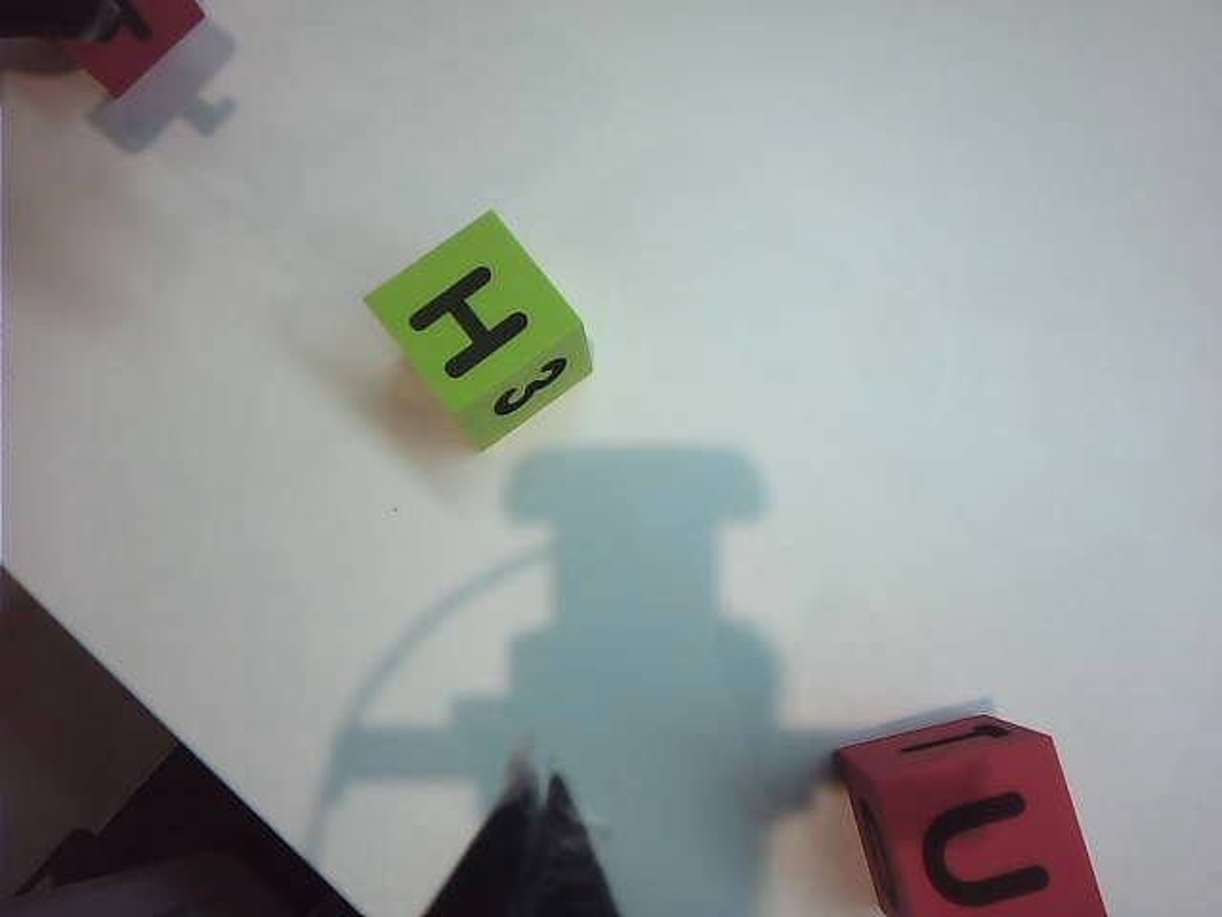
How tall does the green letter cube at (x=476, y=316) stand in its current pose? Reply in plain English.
It stands 5.0 centimetres high.
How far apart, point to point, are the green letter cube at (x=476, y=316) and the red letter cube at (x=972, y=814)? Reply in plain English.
Looks like 20.4 centimetres.
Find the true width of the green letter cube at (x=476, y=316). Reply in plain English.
Somewhere near 5.0 centimetres.
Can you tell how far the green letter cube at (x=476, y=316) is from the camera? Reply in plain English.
The depth is 27.6 centimetres.
